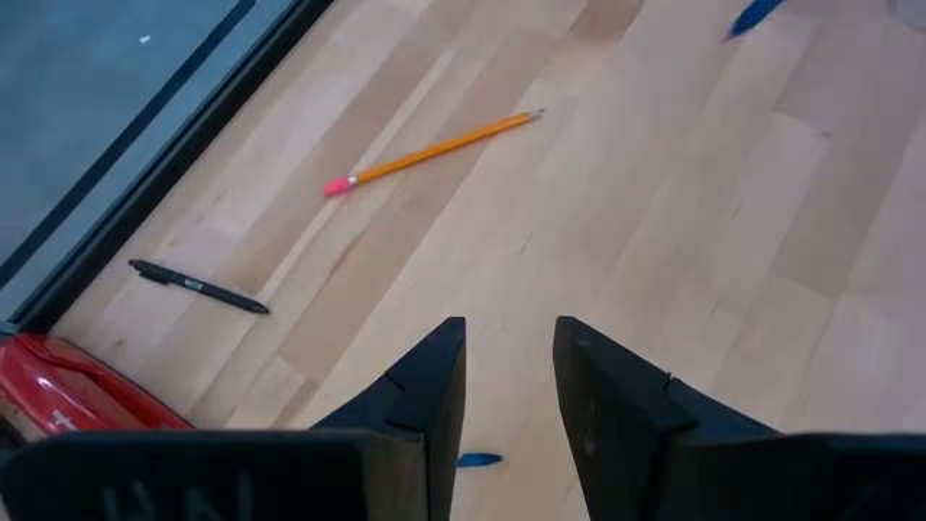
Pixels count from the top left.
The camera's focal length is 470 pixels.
Rotate the picture 270 degrees clockwise. Does the orange pencil located at [342, 183] end up below or above the black pen located at [152, 272]? -> Above
If I slice the image with a vertical cut through the gripper, which piece, left or right, would contain the black pen located at [152, 272]? -> Left
